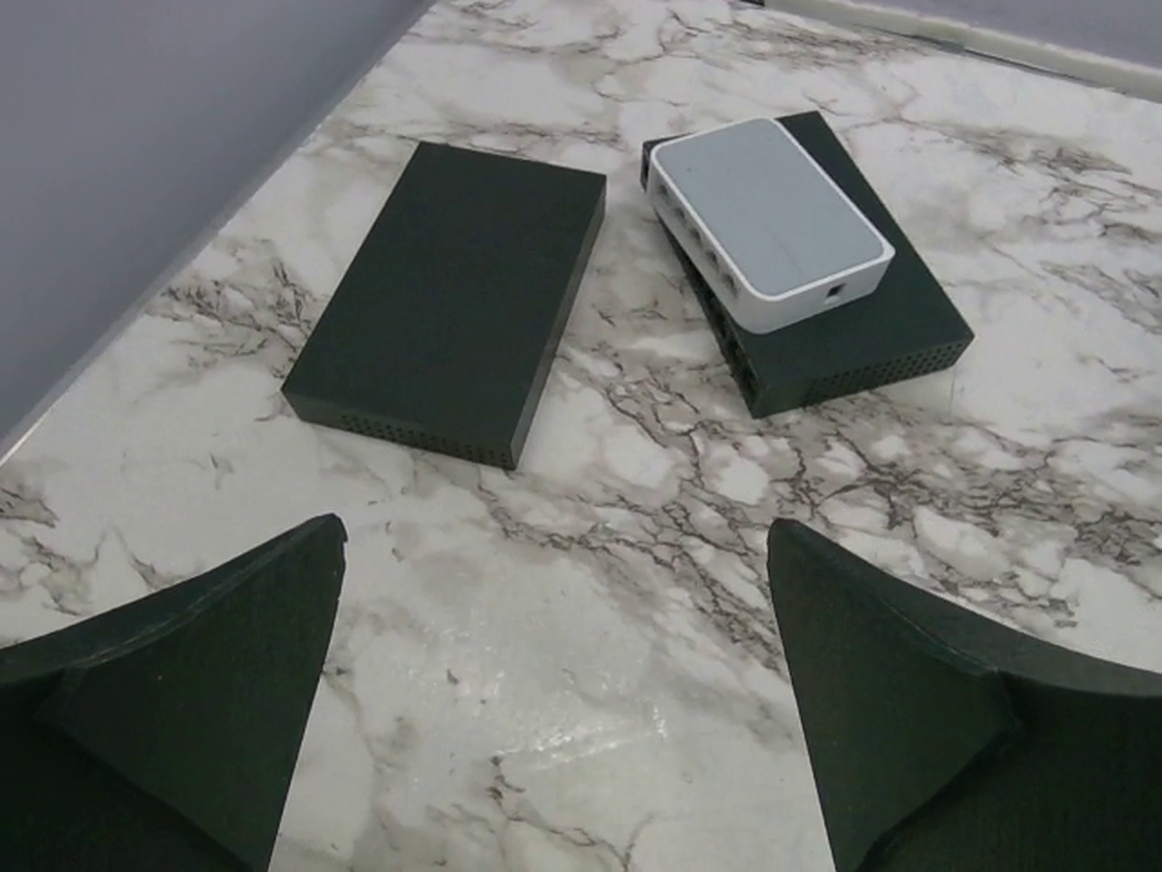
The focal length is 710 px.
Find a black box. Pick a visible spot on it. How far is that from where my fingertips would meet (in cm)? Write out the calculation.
Where the fingertips would meet: pixel (554, 535), depth ≈ 14.9 cm
Black box: pixel (429, 353), depth ≈ 29.8 cm
Forward = object depth − fingertip depth = 29.8 − 14.9 = 14.9 cm
Right of the fingertips ≈ -5.9 cm
Down from the fingertips ≈ -5.7 cm
Distance = √(forward² + right² + down²) = √(14.9² + (-5.9)² + (-5.7)²) = 17.0 cm
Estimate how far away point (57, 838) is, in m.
0.07
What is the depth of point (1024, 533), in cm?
28.8
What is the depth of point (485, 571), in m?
0.28
